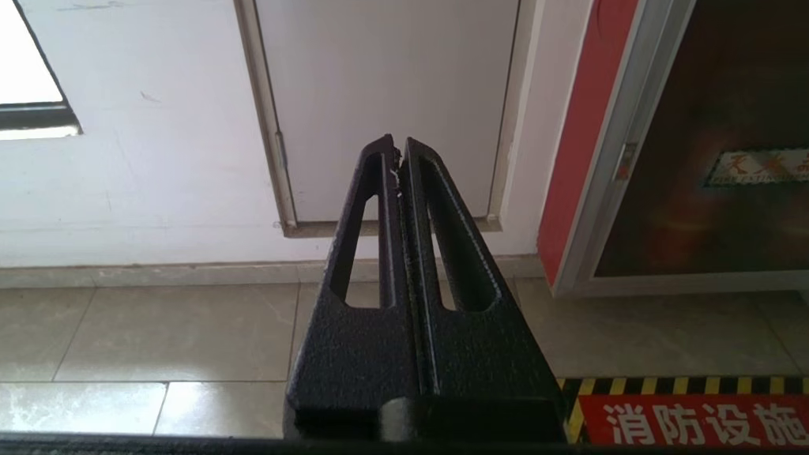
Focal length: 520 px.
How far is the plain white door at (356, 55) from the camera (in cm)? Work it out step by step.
Real size: about 50.1 cm
Edges: (265, 55), (510, 55)
Size in pixels = 510 - 265 = 245 px
Depth = focal length * real size / size in pixels = 520 * 50.1 / 245 = 106.3 cm
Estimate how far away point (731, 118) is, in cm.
88.2
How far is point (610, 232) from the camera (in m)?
1.068
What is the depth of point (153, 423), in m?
1.206
